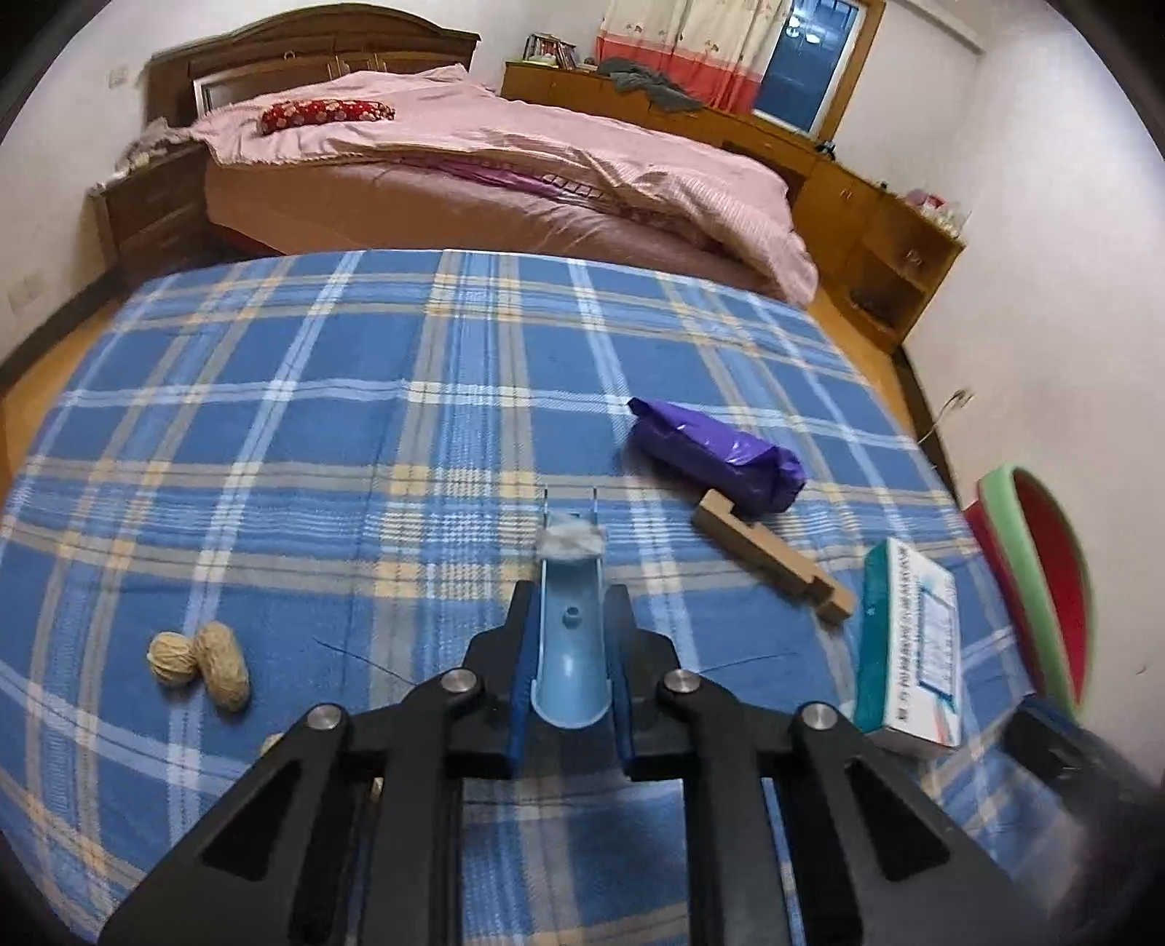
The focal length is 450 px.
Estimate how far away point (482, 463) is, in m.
0.16
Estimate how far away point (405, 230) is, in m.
0.80
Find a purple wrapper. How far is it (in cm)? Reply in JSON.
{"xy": [758, 474], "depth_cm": 16.0}
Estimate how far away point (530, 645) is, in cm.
9.7
